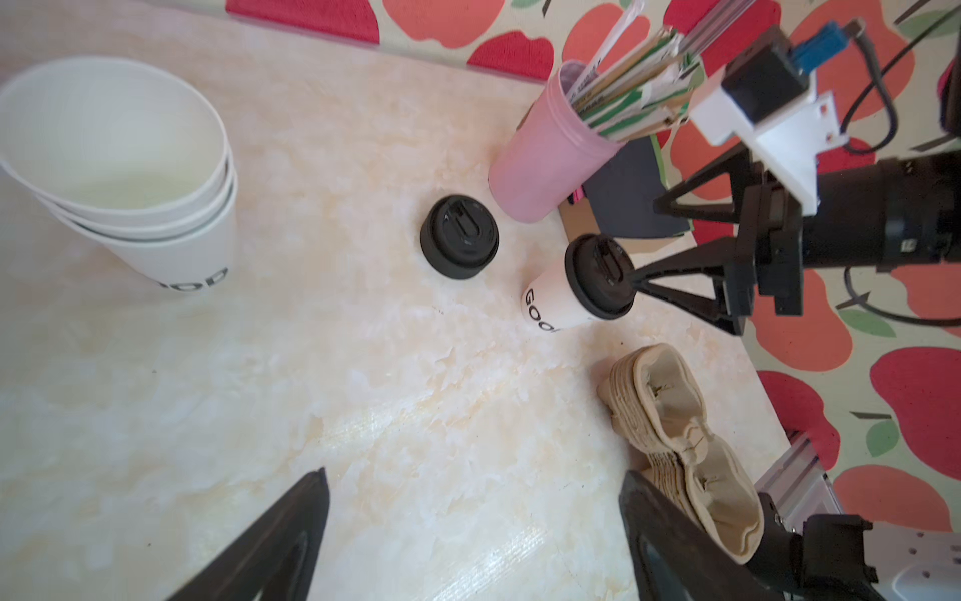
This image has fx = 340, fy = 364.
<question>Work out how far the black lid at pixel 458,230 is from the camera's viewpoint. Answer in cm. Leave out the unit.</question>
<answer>37.3</answer>
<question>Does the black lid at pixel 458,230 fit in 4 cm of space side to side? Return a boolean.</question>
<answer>false</answer>
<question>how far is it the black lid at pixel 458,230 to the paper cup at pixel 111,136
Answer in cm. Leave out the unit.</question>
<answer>26.5</answer>
